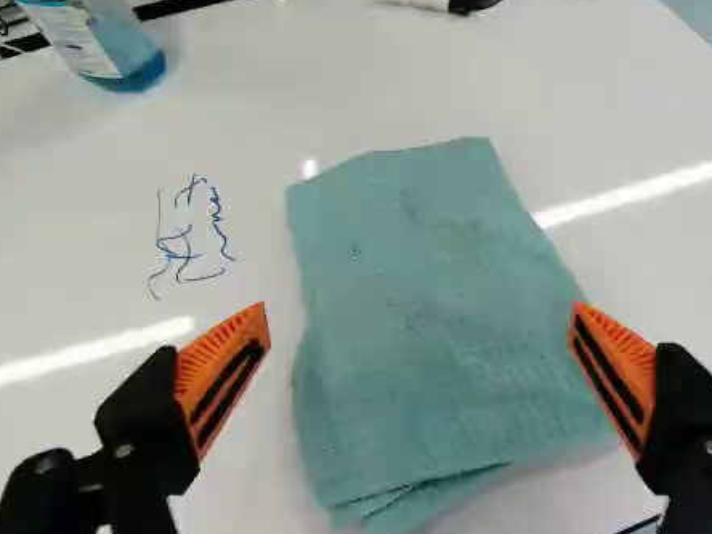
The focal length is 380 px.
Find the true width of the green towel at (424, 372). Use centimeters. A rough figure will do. Approximately 19 cm
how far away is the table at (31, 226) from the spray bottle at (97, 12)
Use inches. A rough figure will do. Approximately 8 in
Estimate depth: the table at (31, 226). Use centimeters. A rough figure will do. Approximately 32 cm
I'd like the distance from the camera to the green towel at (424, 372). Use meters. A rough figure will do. Approximately 0.22 m
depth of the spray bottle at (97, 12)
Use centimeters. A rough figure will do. Approximately 33 cm
